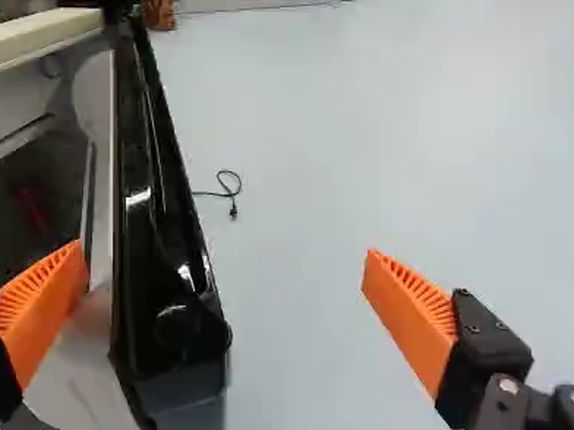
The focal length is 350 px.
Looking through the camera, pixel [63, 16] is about 35.2 centimetres away.
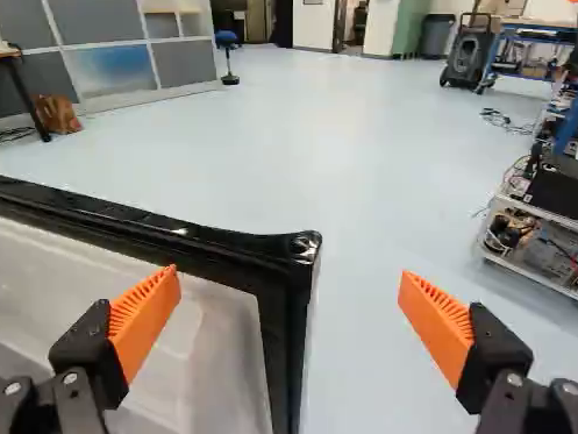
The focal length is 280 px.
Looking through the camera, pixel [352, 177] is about 192.0 centimetres away.
